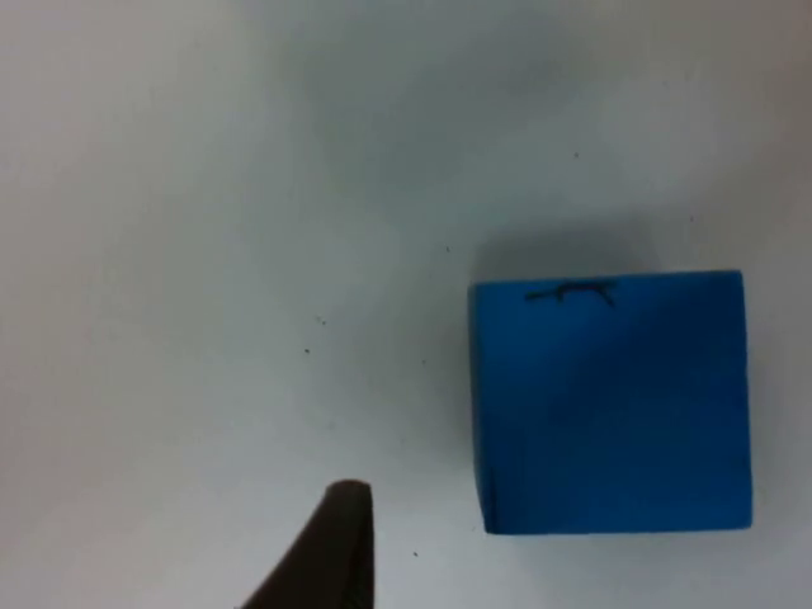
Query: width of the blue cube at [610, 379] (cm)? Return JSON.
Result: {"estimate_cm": 4.9}
